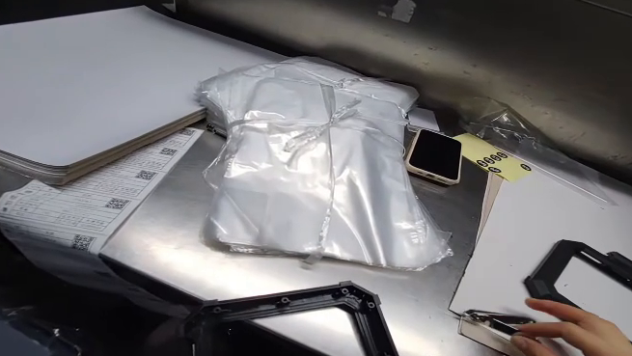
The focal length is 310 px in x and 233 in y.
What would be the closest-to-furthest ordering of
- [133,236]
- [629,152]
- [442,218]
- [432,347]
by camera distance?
1. [432,347]
2. [133,236]
3. [442,218]
4. [629,152]

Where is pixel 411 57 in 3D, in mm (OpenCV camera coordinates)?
(159, -262, 561)

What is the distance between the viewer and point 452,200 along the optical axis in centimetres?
38.0

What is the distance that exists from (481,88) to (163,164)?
20.51 inches

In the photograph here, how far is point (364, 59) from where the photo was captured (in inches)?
23.59

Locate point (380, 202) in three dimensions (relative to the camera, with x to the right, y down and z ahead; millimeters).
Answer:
(67, 36, 314)

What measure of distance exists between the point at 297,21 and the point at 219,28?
0.168 metres

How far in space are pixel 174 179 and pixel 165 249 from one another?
104 millimetres

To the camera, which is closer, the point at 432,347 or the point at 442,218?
the point at 432,347

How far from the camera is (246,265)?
237 mm

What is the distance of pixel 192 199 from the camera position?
0.936 feet

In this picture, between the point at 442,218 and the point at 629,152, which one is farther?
the point at 629,152

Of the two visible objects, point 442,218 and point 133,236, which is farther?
point 442,218

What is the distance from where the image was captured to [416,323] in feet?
0.744

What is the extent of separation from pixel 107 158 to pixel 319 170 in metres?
0.199

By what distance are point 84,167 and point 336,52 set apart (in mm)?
509

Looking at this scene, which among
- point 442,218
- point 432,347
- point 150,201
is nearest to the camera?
point 432,347

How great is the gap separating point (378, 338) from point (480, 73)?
0.551 metres

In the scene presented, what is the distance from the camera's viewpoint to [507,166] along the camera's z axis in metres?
0.485

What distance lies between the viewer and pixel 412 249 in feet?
0.896

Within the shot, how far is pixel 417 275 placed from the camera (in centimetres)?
27.0

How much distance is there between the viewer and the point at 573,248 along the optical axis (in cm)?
32.7

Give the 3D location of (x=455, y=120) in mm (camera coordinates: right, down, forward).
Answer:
(257, -136, 595)
